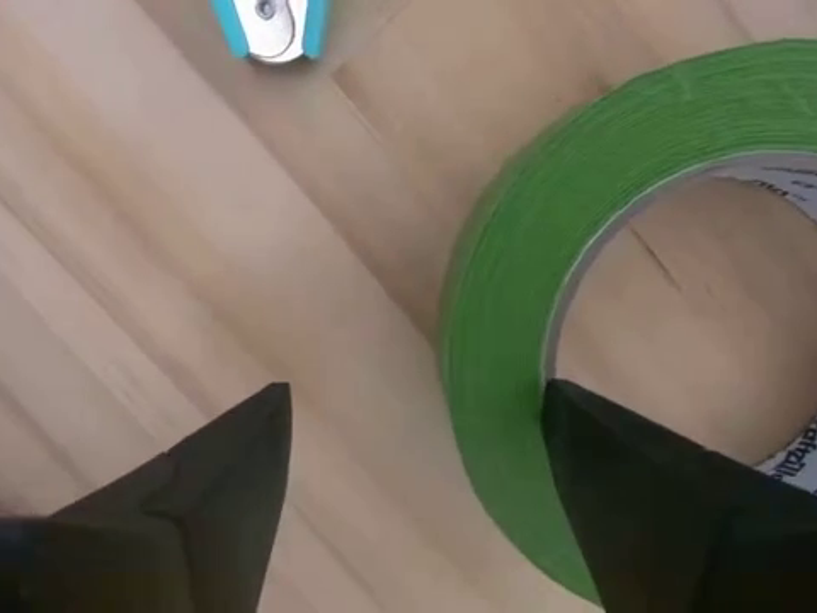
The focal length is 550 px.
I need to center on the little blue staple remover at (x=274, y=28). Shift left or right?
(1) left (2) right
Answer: (1)
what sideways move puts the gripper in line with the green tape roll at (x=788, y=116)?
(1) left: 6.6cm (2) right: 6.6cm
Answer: (2)
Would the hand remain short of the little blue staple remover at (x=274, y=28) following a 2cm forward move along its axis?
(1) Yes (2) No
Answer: (1)
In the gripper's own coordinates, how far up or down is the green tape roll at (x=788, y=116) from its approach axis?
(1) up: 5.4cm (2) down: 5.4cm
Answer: (1)
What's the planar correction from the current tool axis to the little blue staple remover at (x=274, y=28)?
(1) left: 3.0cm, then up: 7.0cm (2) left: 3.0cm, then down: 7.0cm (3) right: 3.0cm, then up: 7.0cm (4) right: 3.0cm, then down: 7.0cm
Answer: (1)
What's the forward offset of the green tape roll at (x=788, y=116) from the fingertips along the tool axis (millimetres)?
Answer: 10mm
